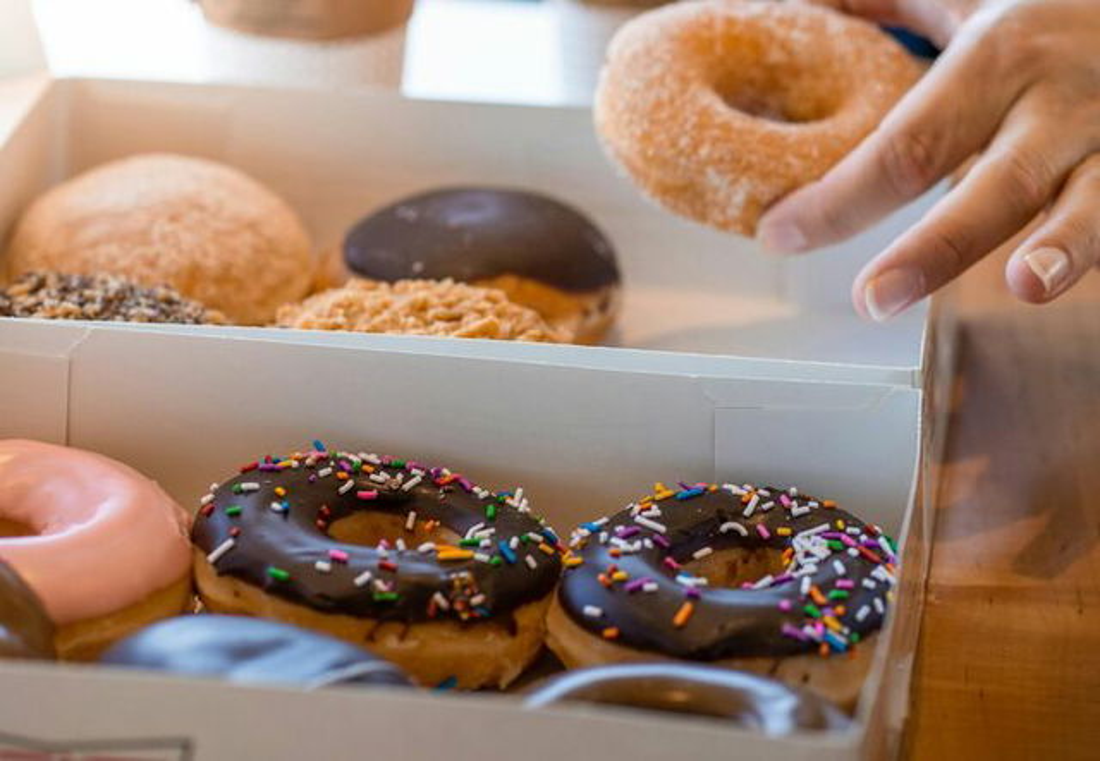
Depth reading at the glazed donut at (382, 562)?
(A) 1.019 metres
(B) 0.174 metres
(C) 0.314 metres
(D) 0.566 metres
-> D
